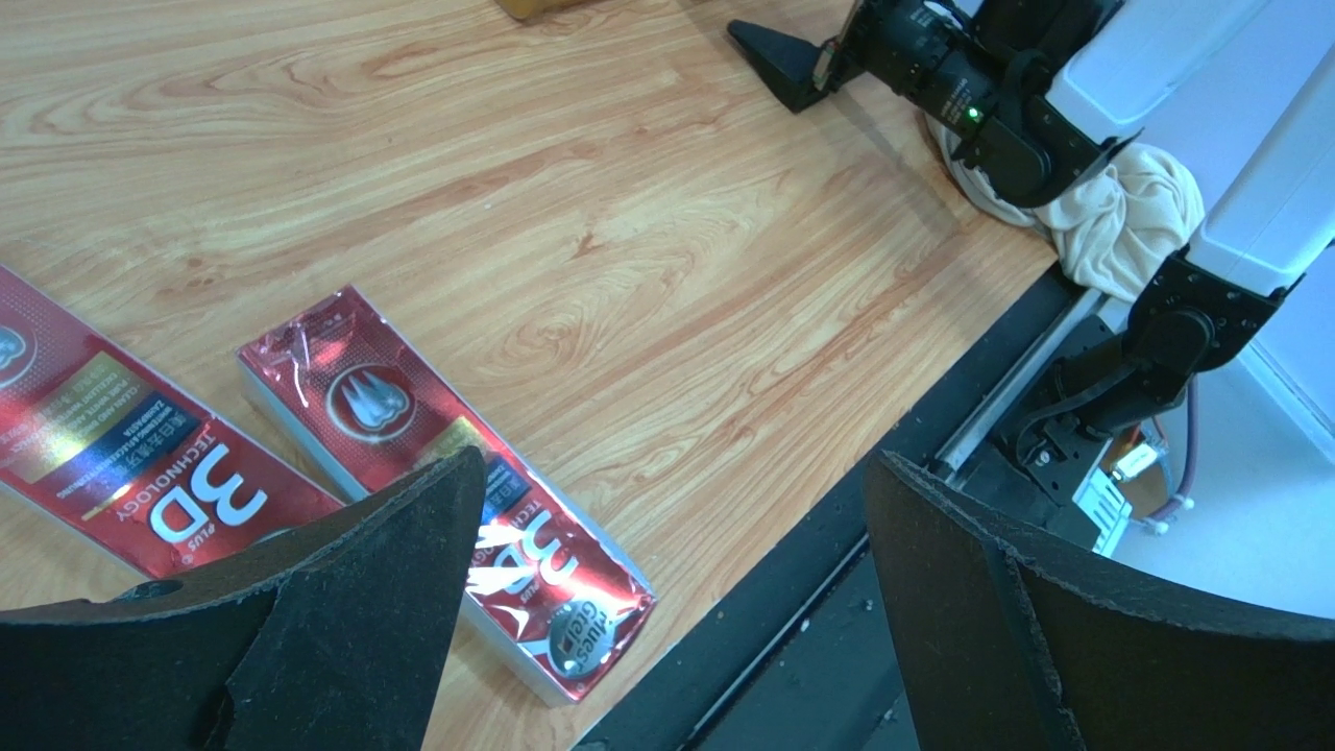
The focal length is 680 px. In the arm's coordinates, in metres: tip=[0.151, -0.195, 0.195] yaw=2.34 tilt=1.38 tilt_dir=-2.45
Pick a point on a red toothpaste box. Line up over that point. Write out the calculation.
Red toothpaste box: at (122, 457)
Where the gripper would land: (534, 591)
Error right in the image ≈ -0.151 m
Error up in the image ≈ 0.032 m
Image right, in the arm's axes = (cos(yaw), sin(yaw)) = (cos(2.34), sin(2.34)) = (-0.696, 0.718)
Image up, in the arm's axes = (-sin(yaw), cos(yaw)) = (-0.718, -0.696)
Move = error right * image right + error up * image up = -0.151 * (-0.696, 0.718) + 0.032 * (-0.718, -0.696) = (0.082, -0.131) m
Target = tip + move = (0.151, -0.195) + (0.082, -0.131) = (0.233, -0.326) m
Length of the move = sqrt(0.082^2 + (-0.131)^2) = 0.155 m
Already lined up (within 0.02 m)? 0.155 >= 0.02, so no
